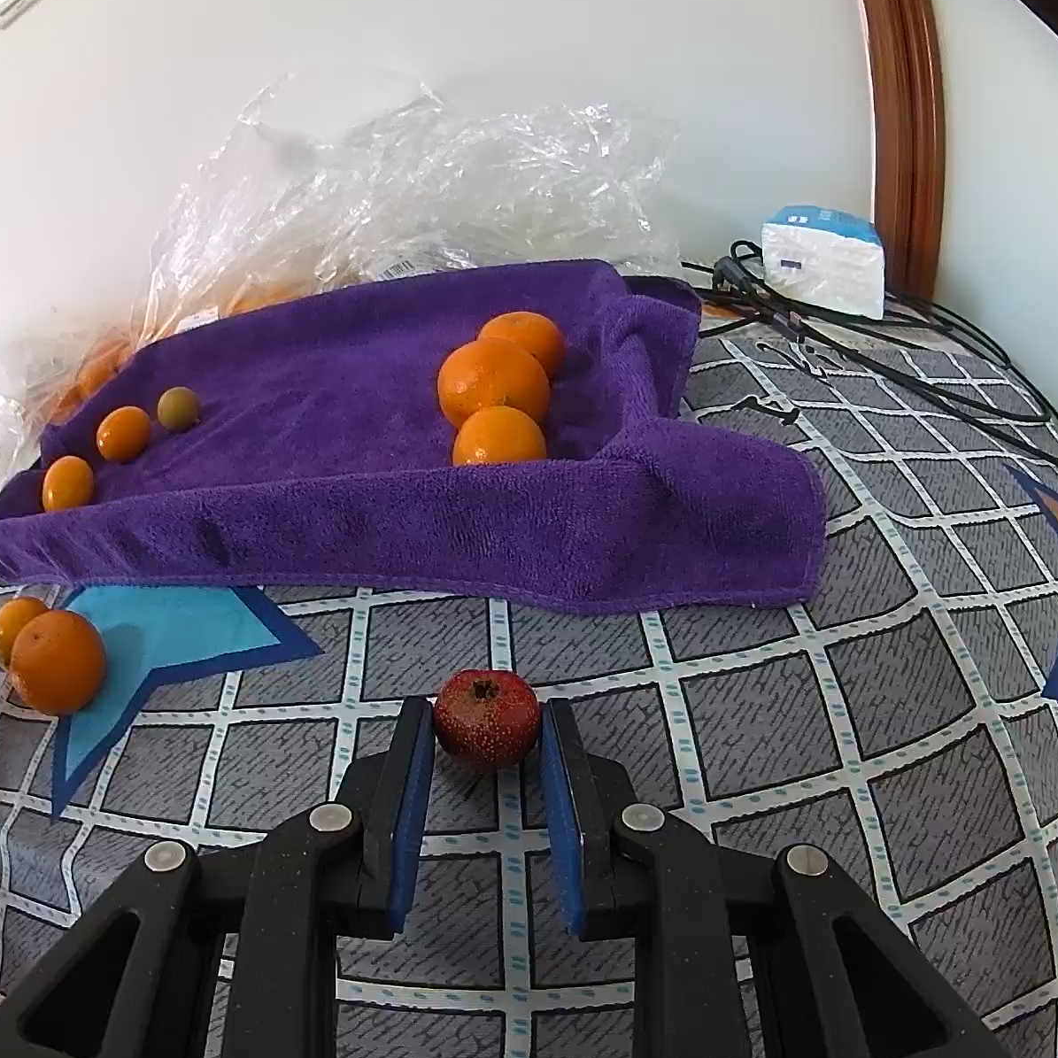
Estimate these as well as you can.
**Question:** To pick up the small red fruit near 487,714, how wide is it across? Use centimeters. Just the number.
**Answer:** 2.2

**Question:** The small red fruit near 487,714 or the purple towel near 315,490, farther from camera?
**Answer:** purple towel

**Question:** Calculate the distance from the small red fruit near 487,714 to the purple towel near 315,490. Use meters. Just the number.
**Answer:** 0.086

